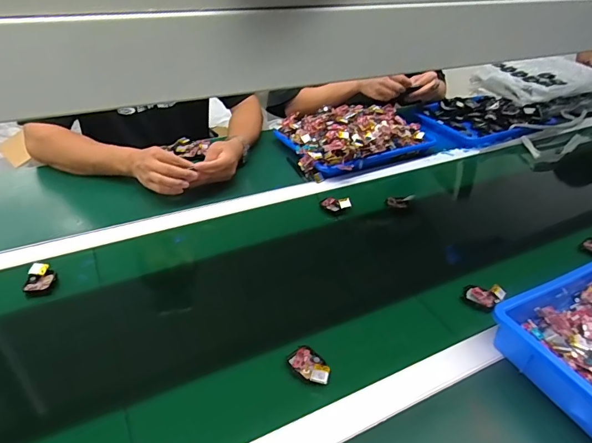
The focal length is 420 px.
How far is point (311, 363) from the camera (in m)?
0.49
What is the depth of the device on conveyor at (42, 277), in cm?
60.1
